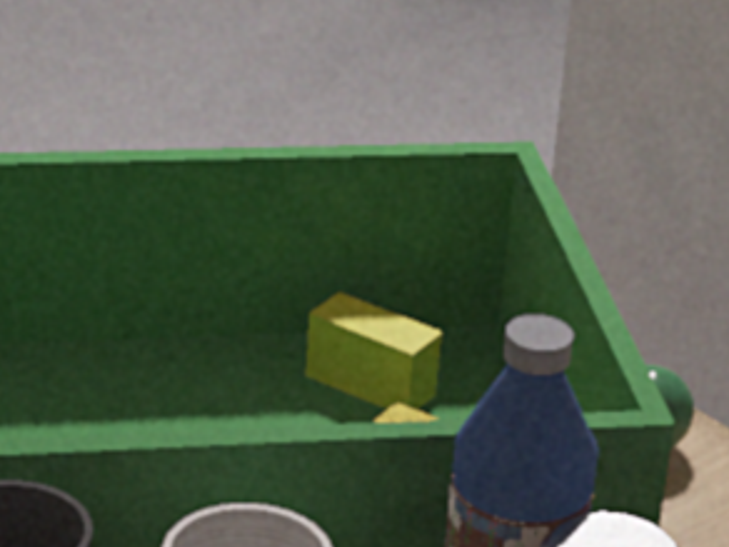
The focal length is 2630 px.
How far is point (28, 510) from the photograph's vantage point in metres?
1.205

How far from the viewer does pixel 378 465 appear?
49.23 inches

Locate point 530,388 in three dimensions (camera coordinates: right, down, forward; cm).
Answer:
(7.5, 5.2, 117.9)

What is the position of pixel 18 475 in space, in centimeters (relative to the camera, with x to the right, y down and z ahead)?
(-15.9, 9.3, 121.8)

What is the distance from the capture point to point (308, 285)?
1.531 m

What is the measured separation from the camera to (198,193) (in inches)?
58.58

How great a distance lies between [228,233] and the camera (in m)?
1.504

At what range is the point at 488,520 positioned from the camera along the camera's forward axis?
3.924 feet

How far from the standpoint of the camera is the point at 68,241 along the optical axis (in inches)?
58.61

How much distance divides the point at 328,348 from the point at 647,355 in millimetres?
494

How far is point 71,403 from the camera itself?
146.6cm
